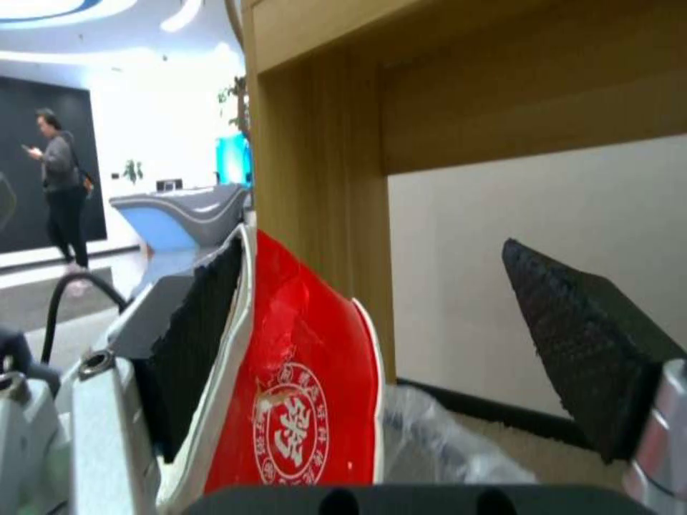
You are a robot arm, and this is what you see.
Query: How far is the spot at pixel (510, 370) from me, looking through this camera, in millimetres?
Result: 918
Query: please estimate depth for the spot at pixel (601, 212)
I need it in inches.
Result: 30.1
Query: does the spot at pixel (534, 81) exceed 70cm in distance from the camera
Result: no
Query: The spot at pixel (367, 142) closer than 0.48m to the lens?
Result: no
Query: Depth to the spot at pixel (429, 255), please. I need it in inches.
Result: 40.0
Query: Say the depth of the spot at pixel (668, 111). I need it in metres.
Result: 0.479
